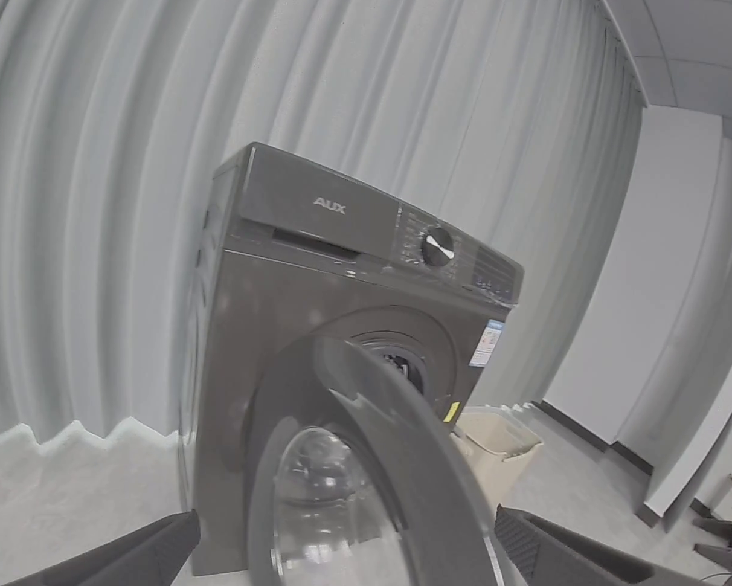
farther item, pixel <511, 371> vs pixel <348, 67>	Pixel <511, 371>
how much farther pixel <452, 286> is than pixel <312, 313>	4.6 inches
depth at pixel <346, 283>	17.0 inches
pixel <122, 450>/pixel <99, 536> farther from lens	Pixel <122, 450>
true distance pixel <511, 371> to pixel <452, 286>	67.1 inches
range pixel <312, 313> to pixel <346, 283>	2.4 inches
